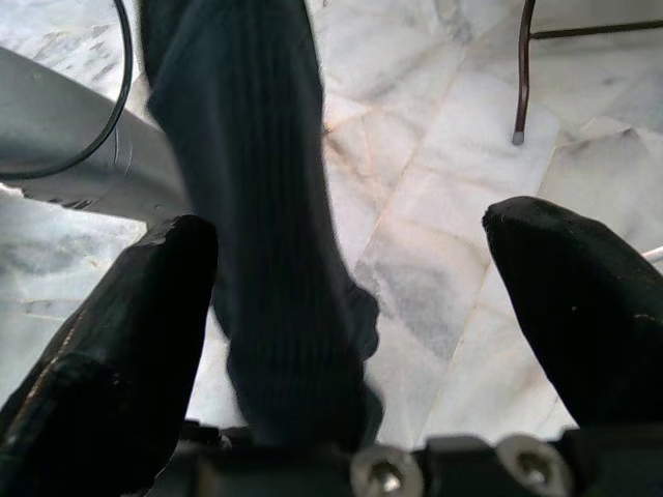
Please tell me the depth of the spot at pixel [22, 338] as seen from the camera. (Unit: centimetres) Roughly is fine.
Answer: 86 cm from the camera.
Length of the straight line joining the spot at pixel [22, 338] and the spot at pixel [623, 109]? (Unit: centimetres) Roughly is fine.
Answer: Just about 146 cm.
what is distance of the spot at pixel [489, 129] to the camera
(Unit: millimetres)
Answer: About 998 mm.
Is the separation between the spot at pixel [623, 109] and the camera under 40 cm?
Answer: nope
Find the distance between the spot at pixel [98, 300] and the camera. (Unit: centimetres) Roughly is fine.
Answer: Its depth is about 6 cm.
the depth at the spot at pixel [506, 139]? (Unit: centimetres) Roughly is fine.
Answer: 99 cm from the camera.
